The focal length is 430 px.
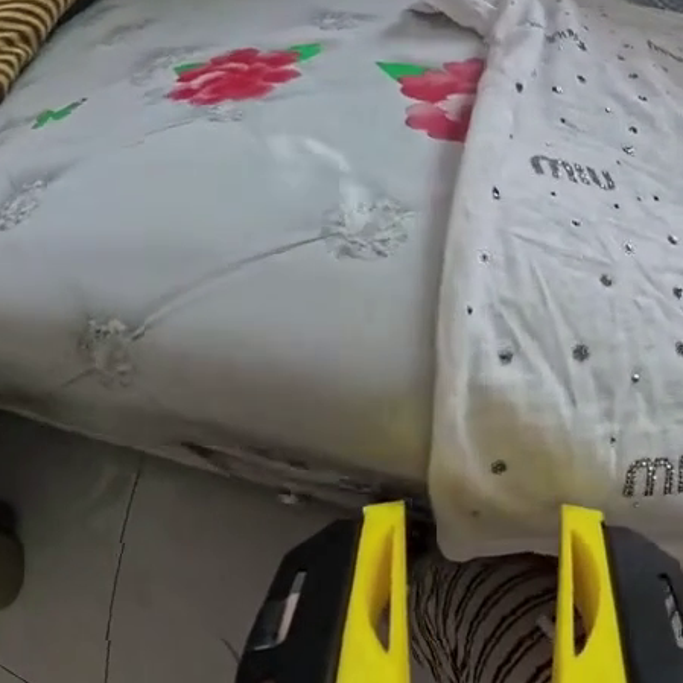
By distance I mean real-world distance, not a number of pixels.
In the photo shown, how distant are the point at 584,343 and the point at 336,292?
96 millimetres

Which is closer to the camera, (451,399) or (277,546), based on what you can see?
(451,399)

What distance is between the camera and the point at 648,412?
13.7cm

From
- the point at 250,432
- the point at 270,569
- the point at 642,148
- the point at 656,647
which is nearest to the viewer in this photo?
the point at 656,647

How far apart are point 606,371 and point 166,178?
0.698 ft

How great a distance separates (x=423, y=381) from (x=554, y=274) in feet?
0.234

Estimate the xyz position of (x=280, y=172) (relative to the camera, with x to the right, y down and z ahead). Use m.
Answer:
(-0.030, -0.076, 0.198)

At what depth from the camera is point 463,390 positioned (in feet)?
0.489

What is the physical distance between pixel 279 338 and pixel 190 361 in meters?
0.037

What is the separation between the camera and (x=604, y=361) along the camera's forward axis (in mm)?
147

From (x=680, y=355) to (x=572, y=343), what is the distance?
0.176ft

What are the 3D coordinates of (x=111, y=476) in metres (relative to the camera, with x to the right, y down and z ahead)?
(-0.582, 0.272, 0.987)

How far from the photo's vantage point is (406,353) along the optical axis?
15.8 centimetres

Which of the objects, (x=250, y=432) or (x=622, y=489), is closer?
(x=622, y=489)

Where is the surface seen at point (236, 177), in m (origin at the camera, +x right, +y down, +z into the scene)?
(-0.050, -0.075, 0.199)

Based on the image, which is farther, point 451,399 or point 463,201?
point 463,201

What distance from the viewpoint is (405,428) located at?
0.159 metres

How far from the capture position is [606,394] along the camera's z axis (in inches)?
5.57

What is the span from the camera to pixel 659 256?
174 millimetres

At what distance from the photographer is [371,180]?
0.632ft

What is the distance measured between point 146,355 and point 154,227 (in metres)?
0.056

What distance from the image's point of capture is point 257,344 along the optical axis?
167 mm

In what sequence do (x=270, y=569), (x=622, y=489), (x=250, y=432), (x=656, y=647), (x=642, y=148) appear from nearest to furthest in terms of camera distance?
(x=656, y=647) → (x=622, y=489) → (x=250, y=432) → (x=642, y=148) → (x=270, y=569)
